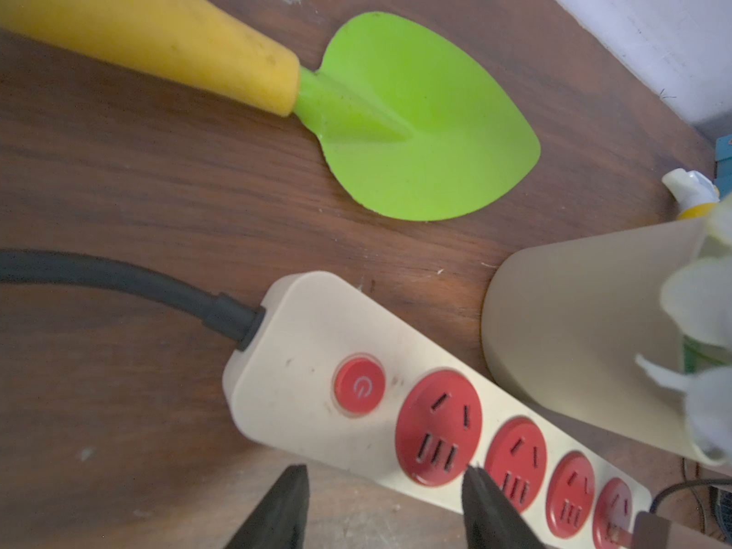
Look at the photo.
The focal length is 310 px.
Straight-line distance, point column 105, row 517 to point column 442, row 251, in metres? Format: JSON
Answer:
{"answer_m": 0.149}
What's the z-distance of point column 442, row 251 from the camera, in metres? Format: JSON
Answer:
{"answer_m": 0.150}
Please tell me the depth of the yellow handle located at column 209, row 57 as seen from the camera. Use metres. Format: JSON
Answer:
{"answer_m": 0.090}
Could you tell me how far apart point column 724, row 529 and point column 455, row 50 really are, in metres? Format: JSON
Answer:
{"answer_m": 0.517}
Which has the larger distance to the camera, point column 724, row 529 or point column 327, row 235? Format: JSON
Answer:
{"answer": "point column 724, row 529"}
Depth of point column 455, row 50 from the viewer, in metres? Format: JSON
Answer:
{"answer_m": 0.147}
what is distance of point column 105, row 517 to the camera
Use metres. Format: JSON
Answer:
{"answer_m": 0.089}
